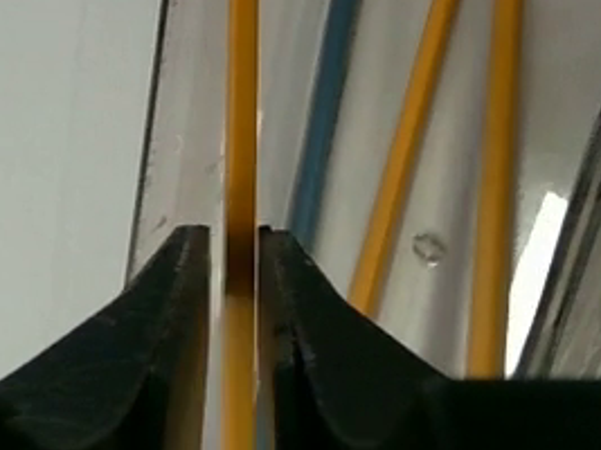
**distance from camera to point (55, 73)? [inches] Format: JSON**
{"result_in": 10.2}

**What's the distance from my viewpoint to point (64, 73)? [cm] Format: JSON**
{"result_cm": 25.8}

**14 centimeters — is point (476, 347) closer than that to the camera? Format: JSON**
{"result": false}

